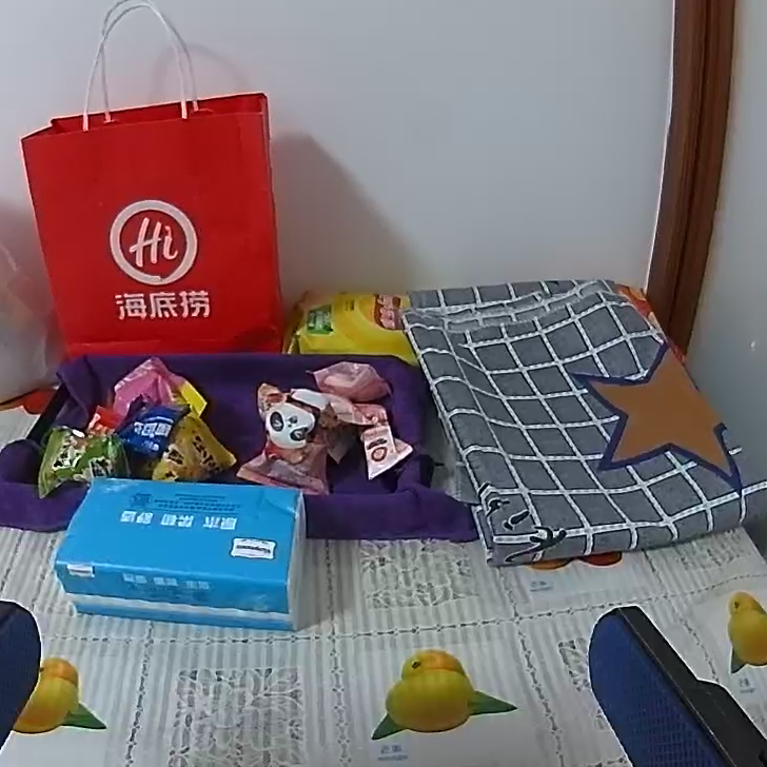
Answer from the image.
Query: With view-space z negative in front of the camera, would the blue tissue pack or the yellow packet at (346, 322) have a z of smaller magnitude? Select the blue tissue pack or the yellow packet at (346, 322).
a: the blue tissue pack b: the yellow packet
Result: a: the blue tissue pack
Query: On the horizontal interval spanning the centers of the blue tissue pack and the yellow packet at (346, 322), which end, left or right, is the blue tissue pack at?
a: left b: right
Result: a: left
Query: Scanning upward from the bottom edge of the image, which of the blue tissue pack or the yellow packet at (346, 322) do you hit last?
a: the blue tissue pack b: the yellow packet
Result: b: the yellow packet
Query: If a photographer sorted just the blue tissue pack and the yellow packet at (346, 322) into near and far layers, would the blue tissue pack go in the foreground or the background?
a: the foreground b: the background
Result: a: the foreground
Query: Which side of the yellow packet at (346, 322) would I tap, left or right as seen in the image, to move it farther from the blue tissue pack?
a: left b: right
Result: a: left
